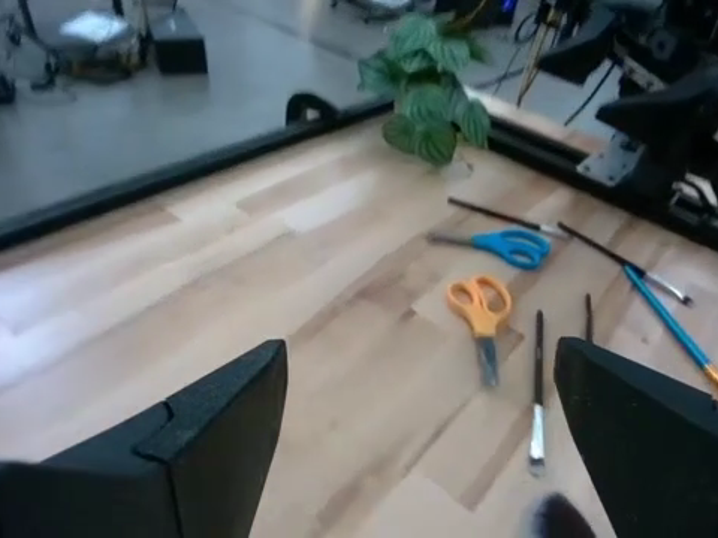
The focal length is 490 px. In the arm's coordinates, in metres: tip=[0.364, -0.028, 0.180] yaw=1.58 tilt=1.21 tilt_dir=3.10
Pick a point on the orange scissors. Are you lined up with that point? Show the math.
Orange scissors: at (480, 307)
Where the gripper would land if lowered straight down: below the picture
Error right in the picture ≈ 0.100 m
Error up in the picture ≈ 0.221 m
Picture right, in the arm's axes = (cos(yaw), sin(yaw)) = (cos(1.58), sin(1.58)) = (-0.009, 1.000)
Picture up, in the arm's axes = (-sin(yaw), cos(yaw)) = (-1.000, -0.009)
Move = error right × picture right + error up × picture up = 0.100 × (-0.009, 1.000) + 0.221 × (-1.000, -0.009) = (-0.222, 0.098) m
Goal = tip + move = (0.364, -0.028) + (-0.222, 0.098) = (0.142, 0.070) m
Distance to move = √((-0.222)² + 0.098²) = 0.243 m
Lined up (within 0.02 m)? 0.243 ≥ 0.02, so no
